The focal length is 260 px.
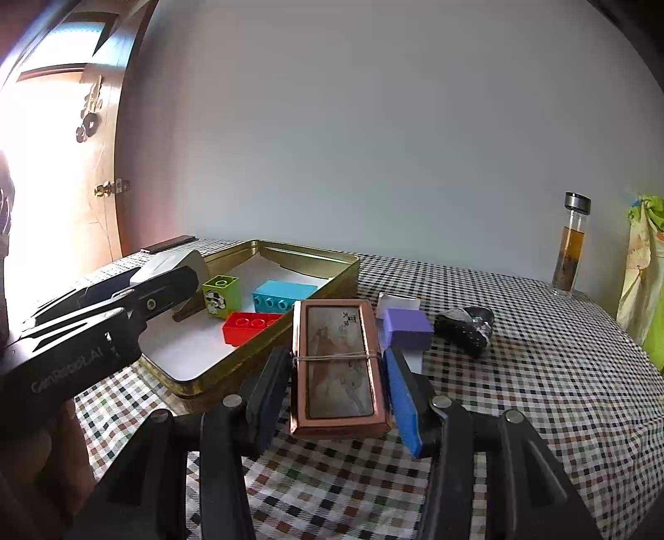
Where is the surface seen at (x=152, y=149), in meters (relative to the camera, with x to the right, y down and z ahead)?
(-0.660, -0.492, 0.647)

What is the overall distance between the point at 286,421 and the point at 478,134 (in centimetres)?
56.1

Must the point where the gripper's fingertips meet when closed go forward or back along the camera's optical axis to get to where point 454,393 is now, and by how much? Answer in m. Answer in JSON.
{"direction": "forward", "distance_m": 0.053}

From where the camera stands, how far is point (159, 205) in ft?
2.35

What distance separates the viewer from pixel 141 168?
0.69m

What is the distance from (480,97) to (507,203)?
0.764 ft

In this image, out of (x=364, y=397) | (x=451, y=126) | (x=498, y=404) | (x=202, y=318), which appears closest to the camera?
(x=364, y=397)

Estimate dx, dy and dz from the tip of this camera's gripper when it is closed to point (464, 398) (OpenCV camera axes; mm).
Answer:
(105, 57, 47)

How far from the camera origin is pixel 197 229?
69.2 centimetres

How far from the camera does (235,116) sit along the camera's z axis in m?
0.53

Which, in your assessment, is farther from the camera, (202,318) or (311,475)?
(202,318)

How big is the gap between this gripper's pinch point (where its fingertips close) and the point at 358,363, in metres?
0.02

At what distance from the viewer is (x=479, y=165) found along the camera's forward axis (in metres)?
0.41

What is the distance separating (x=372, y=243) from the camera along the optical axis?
545 millimetres

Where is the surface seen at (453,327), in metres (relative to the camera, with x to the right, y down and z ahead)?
(0.121, 0.044, 0.240)

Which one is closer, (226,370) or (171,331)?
(226,370)

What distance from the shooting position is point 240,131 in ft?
1.77

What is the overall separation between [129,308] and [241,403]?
62 millimetres

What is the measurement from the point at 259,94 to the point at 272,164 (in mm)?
206

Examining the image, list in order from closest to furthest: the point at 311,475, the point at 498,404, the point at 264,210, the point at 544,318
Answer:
the point at 311,475 < the point at 498,404 < the point at 544,318 < the point at 264,210

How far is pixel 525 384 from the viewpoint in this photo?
180 mm

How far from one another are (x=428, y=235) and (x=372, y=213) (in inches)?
4.97

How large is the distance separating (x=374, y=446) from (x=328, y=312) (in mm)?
96

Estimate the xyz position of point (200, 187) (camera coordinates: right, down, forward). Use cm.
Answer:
(-39.8, -28.7, 63.8)

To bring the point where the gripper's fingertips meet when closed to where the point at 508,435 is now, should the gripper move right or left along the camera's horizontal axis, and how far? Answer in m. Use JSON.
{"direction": "right", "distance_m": 0.052}

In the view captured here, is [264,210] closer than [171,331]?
No

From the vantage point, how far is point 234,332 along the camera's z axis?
0.697 feet
